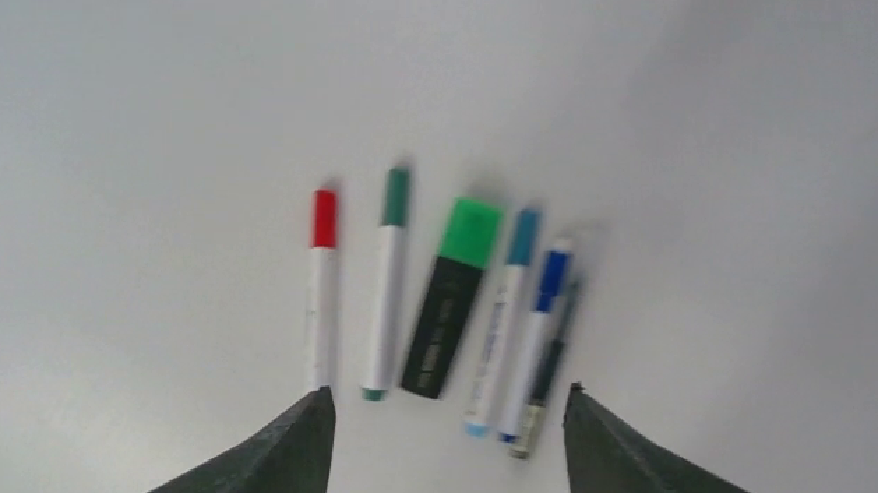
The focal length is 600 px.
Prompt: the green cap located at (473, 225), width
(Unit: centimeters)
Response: 2.6

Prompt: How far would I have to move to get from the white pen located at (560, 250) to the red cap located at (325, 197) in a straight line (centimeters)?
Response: 12.8

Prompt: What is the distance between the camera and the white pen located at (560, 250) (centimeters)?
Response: 31.9

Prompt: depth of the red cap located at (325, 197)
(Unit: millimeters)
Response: 323

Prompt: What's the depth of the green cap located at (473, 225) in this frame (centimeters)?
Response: 31.4

